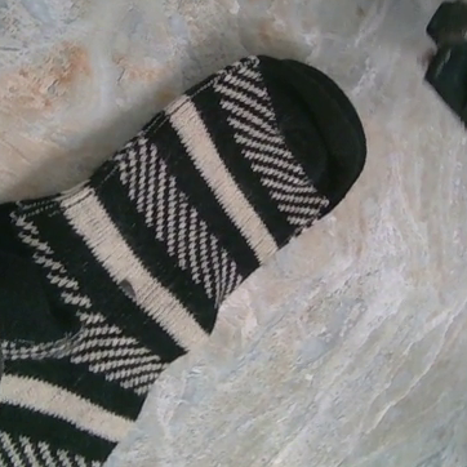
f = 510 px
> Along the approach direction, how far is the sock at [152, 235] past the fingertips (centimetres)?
7.4 centimetres
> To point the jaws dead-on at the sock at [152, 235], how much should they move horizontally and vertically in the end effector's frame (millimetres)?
left by 30 millimetres; down by 28 millimetres
